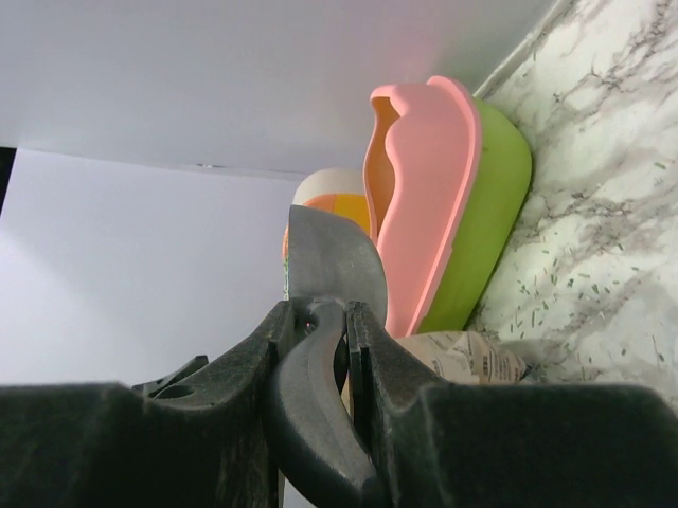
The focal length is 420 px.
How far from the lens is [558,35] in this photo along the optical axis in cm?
42.8

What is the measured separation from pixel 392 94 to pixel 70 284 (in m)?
0.873

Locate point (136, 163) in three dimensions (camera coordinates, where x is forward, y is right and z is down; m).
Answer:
(1.037, -0.513, -0.232)

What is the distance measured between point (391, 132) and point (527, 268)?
19.8 centimetres

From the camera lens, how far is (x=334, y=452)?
0.067 meters

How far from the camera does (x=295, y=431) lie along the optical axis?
71 mm

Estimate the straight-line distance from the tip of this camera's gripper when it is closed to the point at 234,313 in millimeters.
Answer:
891

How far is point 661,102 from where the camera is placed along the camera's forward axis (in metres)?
0.292

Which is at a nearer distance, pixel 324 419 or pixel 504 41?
pixel 324 419

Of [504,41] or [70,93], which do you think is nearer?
[504,41]

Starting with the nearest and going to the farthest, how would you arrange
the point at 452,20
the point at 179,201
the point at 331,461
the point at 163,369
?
1. the point at 331,461
2. the point at 452,20
3. the point at 163,369
4. the point at 179,201

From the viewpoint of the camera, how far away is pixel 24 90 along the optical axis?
0.751 meters

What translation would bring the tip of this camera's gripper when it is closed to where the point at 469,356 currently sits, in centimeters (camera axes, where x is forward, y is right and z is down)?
(22.0, 12.1, 7.1)

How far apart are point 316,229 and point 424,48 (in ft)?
1.559

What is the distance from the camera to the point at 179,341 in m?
0.968

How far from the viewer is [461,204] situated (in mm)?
415

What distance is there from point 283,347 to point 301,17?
0.524 m

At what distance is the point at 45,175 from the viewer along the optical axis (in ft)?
3.281

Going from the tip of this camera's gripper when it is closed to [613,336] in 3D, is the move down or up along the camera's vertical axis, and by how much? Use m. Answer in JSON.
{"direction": "down", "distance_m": 0.041}

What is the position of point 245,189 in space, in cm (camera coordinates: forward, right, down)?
(105.2, -24.1, -16.6)

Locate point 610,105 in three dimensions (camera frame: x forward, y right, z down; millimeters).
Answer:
(341, 224, -125)

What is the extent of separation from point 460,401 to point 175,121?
0.899 m

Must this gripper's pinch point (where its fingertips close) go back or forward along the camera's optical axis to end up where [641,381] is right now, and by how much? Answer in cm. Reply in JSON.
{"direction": "forward", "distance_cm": 12.9}

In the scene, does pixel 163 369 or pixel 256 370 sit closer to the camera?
pixel 256 370

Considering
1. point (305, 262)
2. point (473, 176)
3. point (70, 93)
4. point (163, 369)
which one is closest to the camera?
point (305, 262)

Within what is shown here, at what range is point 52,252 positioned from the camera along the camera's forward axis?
0.970 meters

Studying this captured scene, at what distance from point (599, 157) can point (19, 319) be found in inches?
44.87
